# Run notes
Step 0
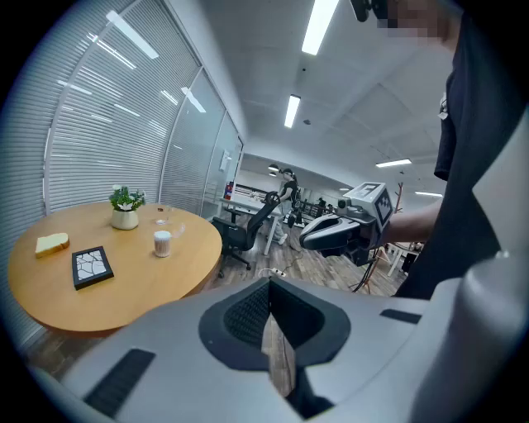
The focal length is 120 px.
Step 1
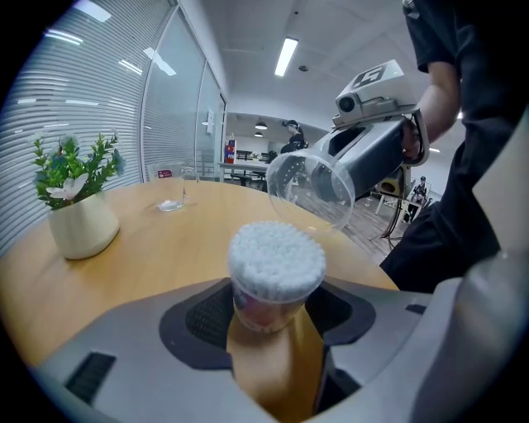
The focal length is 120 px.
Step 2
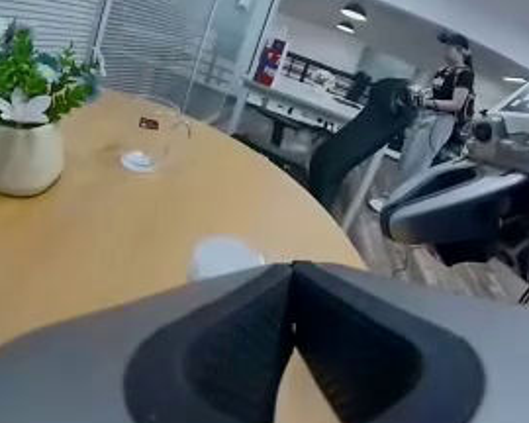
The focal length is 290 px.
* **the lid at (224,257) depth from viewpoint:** 0.24 meters
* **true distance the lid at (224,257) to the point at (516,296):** 2.52 meters
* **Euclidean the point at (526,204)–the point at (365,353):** 0.19 meters
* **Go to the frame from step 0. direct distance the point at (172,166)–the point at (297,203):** 2.18 meters
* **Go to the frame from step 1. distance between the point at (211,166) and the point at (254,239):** 2.85 meters
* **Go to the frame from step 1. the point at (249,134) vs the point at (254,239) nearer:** the point at (254,239)
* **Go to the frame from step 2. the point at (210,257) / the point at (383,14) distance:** 4.20 meters
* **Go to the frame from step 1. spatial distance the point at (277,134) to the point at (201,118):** 2.52 meters
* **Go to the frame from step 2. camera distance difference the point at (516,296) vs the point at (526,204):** 1.66 meters
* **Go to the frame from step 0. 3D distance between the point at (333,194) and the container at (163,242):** 4.87 meters
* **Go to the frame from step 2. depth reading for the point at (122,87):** 1.34 meters
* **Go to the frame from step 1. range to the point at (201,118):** 1.60 meters
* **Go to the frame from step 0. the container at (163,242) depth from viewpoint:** 0.32 meters
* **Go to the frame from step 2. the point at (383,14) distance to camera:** 3.12 meters
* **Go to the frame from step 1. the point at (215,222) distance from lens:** 0.22 meters
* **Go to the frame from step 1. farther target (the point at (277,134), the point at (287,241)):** the point at (277,134)
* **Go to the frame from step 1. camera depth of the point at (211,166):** 2.46 meters
